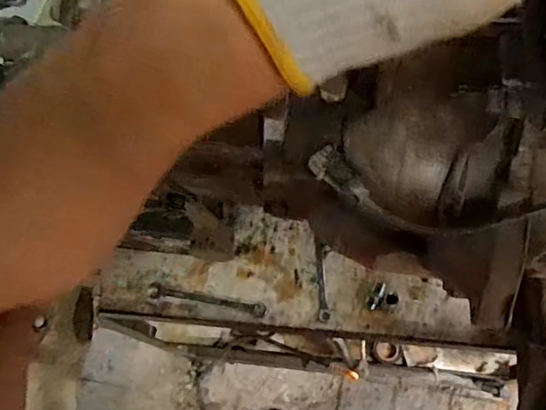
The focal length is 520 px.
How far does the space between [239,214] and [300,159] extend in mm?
373

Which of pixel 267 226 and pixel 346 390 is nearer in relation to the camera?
pixel 267 226

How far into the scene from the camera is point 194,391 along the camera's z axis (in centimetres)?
149.3

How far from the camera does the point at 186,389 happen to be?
58.61 inches

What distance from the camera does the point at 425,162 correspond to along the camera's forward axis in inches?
14.76

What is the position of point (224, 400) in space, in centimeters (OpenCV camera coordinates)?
(-14.2, 56.7, 149.8)

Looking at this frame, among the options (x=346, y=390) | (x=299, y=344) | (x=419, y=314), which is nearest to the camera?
(x=419, y=314)

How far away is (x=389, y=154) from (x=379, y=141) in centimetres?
1.3

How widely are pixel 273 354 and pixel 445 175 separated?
0.893m

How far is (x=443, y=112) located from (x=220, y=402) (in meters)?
1.314

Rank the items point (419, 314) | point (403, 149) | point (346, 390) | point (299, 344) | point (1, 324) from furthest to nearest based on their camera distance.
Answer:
point (346, 390), point (299, 344), point (419, 314), point (403, 149), point (1, 324)

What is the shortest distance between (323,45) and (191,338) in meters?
1.072

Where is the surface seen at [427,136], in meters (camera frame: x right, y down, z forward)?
(0.111, -0.049, 0.372)

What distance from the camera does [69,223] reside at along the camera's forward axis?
0.255 metres

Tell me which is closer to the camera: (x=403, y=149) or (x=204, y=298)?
(x=403, y=149)

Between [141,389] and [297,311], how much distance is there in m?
0.964

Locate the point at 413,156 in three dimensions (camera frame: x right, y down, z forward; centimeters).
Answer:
(10.2, -3.5, 37.7)

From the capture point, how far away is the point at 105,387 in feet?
4.958

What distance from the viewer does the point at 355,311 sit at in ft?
2.323

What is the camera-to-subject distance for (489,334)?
2.204ft

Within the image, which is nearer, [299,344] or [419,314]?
[419,314]

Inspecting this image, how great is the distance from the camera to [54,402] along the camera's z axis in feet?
1.930

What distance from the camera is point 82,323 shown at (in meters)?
0.610
